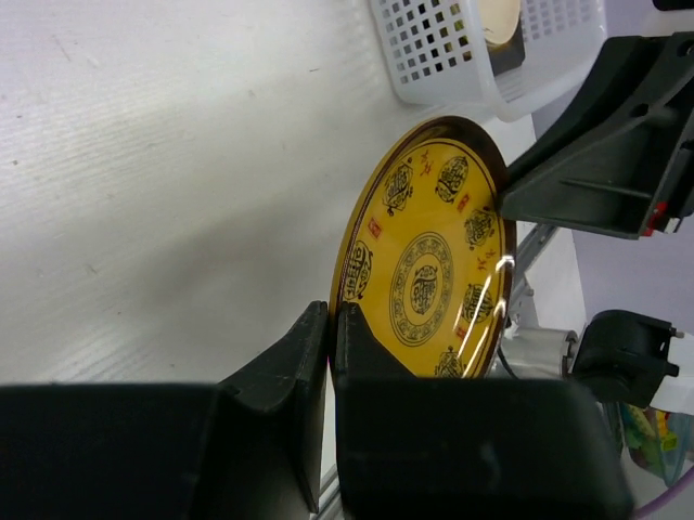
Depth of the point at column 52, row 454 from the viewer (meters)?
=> About 0.031 m from the camera.
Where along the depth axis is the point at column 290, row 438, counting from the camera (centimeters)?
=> Looks like 7.3 cm.
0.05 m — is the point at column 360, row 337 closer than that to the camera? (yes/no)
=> No
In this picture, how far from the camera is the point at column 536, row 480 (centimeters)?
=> Somewhere near 2.9 cm.
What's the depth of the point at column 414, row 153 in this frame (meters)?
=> The point at column 414, row 153 sits about 0.160 m away.
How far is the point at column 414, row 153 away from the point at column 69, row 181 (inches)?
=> 6.2 in
